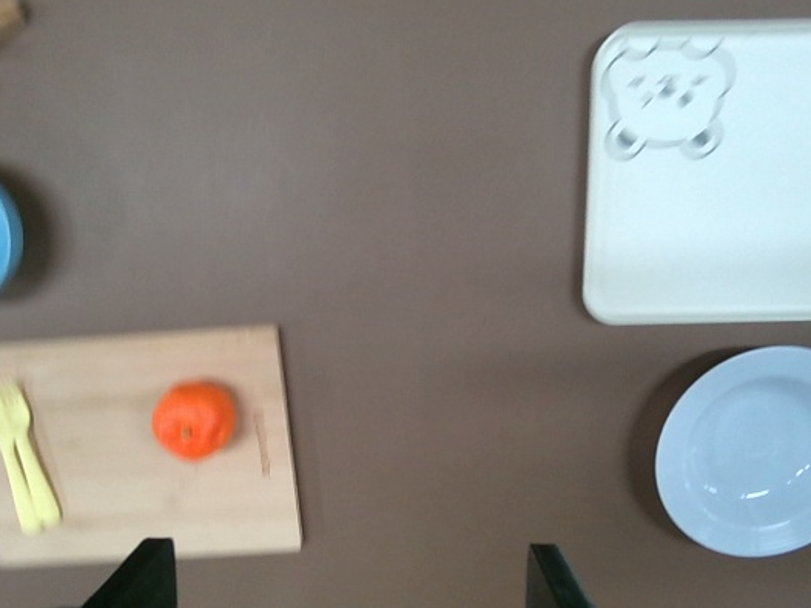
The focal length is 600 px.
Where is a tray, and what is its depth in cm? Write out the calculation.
Pixel: (733, 135)
Endpoints: (730, 22), (730, 320)
Span in pixels = 320 − 22 = 298 px
Real span ≈ 27.0 cm
Depth = focal length × real span ÷ span in pixels = 600 × 27.0 ÷ 298 = 54.4 cm
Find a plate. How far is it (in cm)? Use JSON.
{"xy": [767, 452], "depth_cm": 61.1}
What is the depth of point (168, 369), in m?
0.589
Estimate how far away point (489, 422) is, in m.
0.612
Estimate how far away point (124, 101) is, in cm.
54.7
